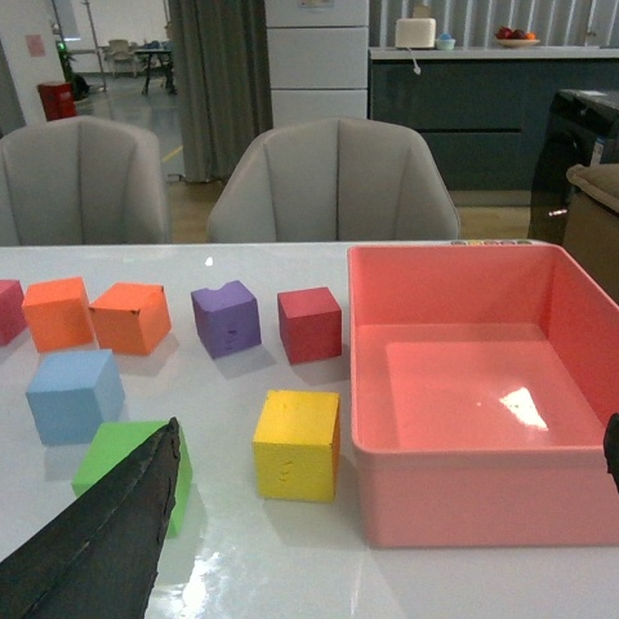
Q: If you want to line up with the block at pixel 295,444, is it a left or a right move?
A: left
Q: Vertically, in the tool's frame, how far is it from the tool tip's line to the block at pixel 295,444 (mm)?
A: down: 201
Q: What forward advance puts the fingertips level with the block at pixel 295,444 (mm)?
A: 204
